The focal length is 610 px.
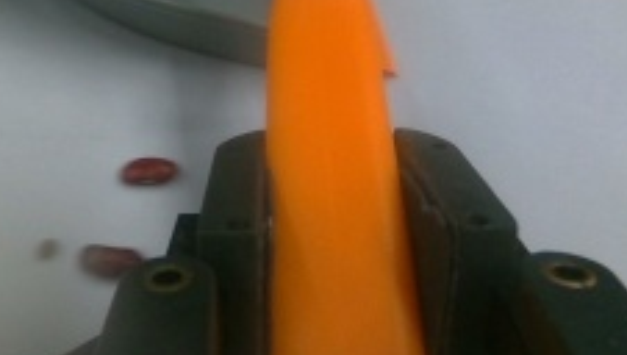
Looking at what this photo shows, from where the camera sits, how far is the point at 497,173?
0.635ft

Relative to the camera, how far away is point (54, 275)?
14.3 cm

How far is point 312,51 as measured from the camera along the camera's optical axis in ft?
0.303

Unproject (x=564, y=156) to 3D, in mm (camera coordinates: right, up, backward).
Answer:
(83, 7, -204)

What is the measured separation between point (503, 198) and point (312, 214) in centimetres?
11.9

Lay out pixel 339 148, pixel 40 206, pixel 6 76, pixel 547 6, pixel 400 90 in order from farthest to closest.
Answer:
pixel 547 6
pixel 400 90
pixel 6 76
pixel 40 206
pixel 339 148

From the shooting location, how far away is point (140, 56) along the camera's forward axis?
0.188m

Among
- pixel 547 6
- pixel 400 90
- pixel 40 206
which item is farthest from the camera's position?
pixel 547 6

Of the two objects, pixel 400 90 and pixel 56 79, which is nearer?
pixel 56 79

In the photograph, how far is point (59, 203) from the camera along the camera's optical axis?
0.504 feet

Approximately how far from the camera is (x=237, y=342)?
77mm

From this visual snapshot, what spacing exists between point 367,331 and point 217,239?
0.072 feet

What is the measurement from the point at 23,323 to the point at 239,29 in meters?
0.098

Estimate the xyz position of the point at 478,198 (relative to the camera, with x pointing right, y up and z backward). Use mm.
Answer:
(22, -3, -81)

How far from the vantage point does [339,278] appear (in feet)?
0.262

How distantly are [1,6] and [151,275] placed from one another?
15.9 centimetres

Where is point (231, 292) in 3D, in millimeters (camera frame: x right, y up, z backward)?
(-10, -14, -75)

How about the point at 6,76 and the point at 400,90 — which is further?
the point at 400,90

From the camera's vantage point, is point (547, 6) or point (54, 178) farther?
point (547, 6)

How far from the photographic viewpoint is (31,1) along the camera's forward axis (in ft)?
0.627

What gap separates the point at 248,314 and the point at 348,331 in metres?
0.013

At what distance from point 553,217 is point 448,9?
0.094m

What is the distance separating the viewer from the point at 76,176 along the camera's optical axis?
0.522ft
